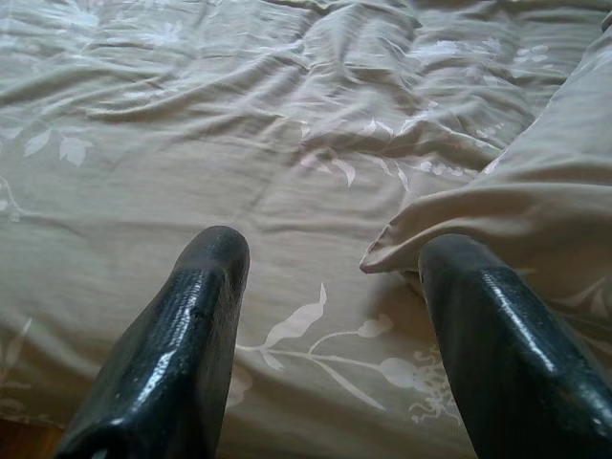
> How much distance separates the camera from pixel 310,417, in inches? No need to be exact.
Looks like 12 inches.
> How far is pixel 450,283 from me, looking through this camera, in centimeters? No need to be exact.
The depth is 9 centimeters.
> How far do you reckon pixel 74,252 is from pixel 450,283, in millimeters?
It comes to 366 millimeters.
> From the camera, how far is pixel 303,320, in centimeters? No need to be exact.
Its depth is about 33 centimeters.
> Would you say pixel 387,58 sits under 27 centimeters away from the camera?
no
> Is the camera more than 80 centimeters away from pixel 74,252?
no
